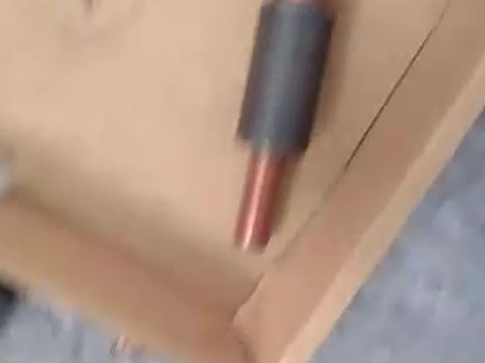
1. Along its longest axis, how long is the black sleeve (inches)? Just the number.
1.4
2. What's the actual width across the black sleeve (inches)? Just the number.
0.7
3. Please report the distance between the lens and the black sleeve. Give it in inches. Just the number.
7.3
